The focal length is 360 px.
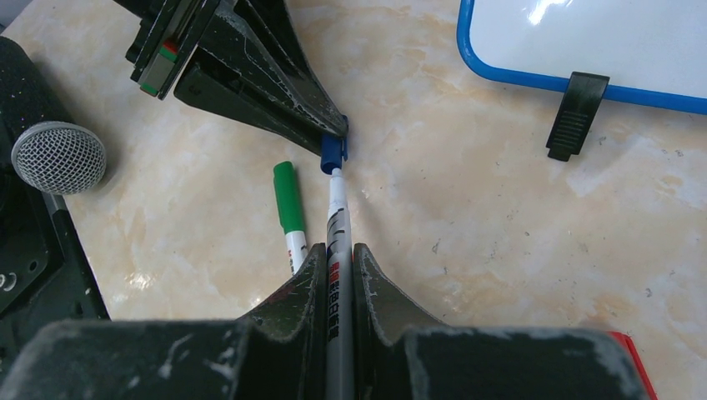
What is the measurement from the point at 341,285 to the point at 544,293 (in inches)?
3.67

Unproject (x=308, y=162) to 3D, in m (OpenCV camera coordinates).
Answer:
(-0.026, -0.023, 0.211)

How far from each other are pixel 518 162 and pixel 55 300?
0.31 metres

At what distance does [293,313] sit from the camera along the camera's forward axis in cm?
7.7

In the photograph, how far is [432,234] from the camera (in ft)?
0.57

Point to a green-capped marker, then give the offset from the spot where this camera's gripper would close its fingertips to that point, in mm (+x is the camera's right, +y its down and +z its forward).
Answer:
(289,196), offset (-31, -24, 49)

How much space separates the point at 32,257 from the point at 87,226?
43 millimetres

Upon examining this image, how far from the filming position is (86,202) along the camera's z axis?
27.1cm

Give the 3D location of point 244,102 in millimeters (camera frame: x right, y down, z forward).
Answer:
(-52, -48, 172)

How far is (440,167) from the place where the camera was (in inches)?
7.19

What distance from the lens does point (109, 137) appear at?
285 millimetres

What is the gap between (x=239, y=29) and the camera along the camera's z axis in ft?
0.48

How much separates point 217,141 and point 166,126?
0.178ft

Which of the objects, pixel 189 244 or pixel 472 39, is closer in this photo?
pixel 472 39

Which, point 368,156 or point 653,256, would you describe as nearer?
point 653,256

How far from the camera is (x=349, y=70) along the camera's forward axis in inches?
8.72

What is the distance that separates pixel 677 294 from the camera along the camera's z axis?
13.5cm

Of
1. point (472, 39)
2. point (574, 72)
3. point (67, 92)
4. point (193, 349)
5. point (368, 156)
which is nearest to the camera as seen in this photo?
point (193, 349)
